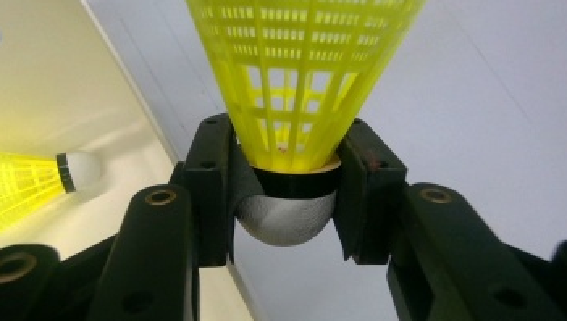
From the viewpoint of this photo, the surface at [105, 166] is 24.4cm away.
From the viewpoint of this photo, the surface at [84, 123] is 24.6cm away.
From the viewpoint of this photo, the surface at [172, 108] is 26.4cm away.
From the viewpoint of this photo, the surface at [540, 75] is 30.3cm away.
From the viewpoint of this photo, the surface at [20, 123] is 22.4cm away.
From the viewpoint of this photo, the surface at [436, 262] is 6.3cm away.
